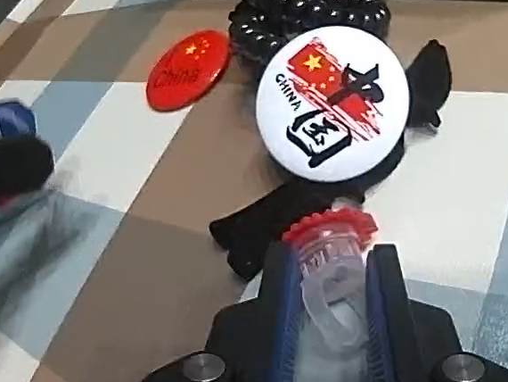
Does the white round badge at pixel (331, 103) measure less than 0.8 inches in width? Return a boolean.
False
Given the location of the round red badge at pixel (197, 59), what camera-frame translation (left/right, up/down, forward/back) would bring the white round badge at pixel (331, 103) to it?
2.2 inches to the left, 0.8 inches up, 3.0 inches forward.
